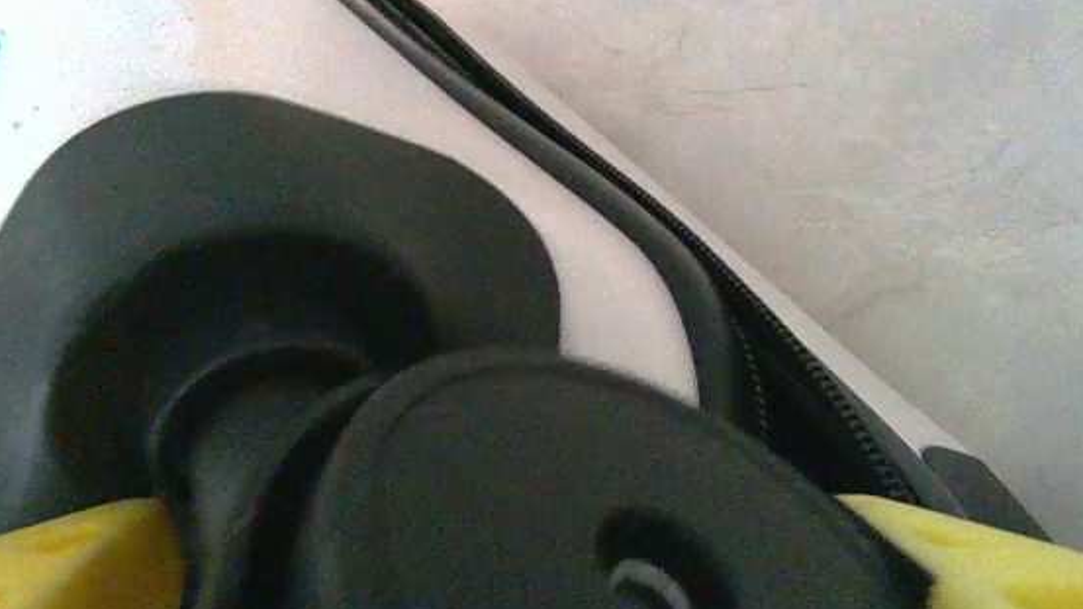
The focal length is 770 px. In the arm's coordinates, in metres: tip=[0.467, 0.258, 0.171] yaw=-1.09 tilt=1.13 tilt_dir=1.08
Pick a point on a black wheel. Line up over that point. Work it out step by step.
Black wheel: at (631, 559)
Spot straight below the gripper: (993, 543)
Error right in the picture ≈ 0.028 m, ignoring height (the point only appears left of the landing spot because of the viewpoint)
Error up in the picture ≈ -0.003 m
Picture right, in the arm's axes = (cos(yaw), sin(yaw)) = (cos(-1.09), sin(-1.09)) = (0.462, -0.887)
Picture up, in the arm's axes = (-sin(yaw), cos(yaw)) = (0.887, 0.462)
Move = error right × picture right + error up × picture up = 0.028 × (0.462, -0.887) + (-0.003) × (0.887, 0.462) = (0.010, -0.026) m
Target = tip + move = (0.467, 0.258) + (0.010, -0.026) = (0.477, 0.232) m
Distance to move = √(0.010² + (-0.026)²) = 0.028 m
Lined up already (within 0.02 m)? 0.028 ≥ 0.02, so no
